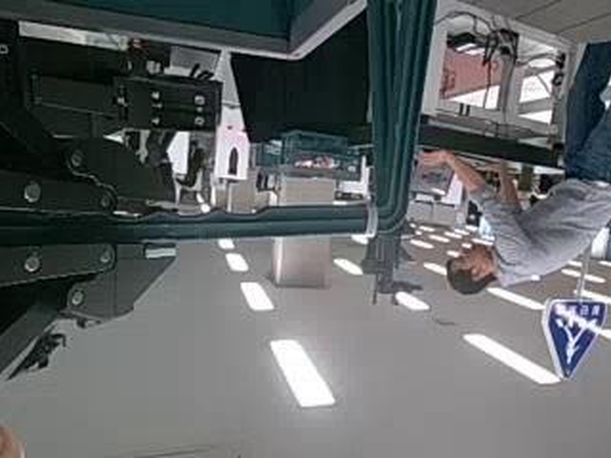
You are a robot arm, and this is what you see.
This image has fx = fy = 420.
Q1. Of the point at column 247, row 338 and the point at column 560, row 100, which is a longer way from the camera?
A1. the point at column 247, row 338

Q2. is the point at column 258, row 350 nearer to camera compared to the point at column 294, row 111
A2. no

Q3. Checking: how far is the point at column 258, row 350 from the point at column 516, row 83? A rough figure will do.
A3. 10 feet

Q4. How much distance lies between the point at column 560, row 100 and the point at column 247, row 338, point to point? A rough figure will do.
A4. 11 feet

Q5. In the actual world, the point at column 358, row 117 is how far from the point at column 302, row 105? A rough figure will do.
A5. 1 foot

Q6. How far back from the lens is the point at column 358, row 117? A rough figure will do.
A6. 8 feet

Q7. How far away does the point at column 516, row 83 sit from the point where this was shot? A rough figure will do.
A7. 8 feet

